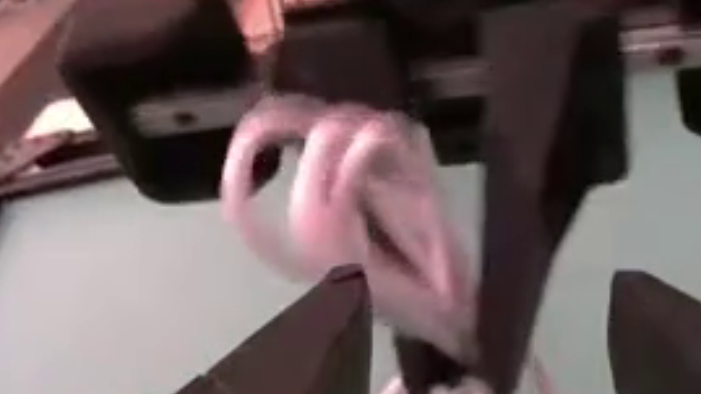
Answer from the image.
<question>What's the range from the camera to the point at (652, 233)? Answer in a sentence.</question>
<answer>I'd say 0.499 m.</answer>
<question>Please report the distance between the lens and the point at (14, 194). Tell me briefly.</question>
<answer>Somewhere near 0.767 m.</answer>
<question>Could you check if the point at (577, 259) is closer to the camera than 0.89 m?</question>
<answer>Yes.</answer>
